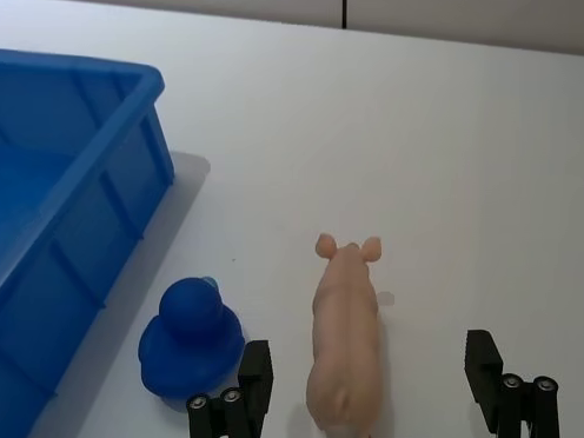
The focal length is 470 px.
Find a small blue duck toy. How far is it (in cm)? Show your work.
Position in the image: (192, 336)
Edges: (164, 398), (220, 293)
Span in pixels = √((220 - 164)² + (398 - 293)²) = 119 px
Real span ≈ 4.9 cm
Distance = focal length · real span / span in pixels = 470 · 4.9 / 119 = 19.4 cm
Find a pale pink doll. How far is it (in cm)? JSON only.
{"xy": [349, 338], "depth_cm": 18.6}
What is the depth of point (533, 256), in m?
0.279
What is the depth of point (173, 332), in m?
0.195
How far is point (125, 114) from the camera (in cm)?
23.8
